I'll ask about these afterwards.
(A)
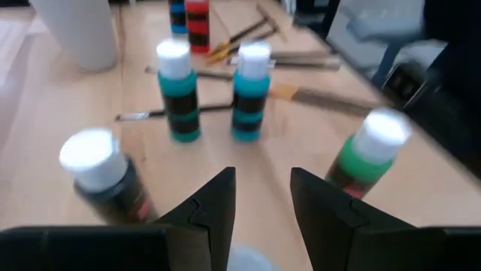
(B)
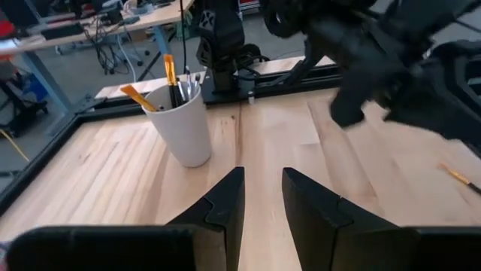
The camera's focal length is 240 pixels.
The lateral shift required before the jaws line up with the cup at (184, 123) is 9.2 centimetres left.
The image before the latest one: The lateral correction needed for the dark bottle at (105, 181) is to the left.
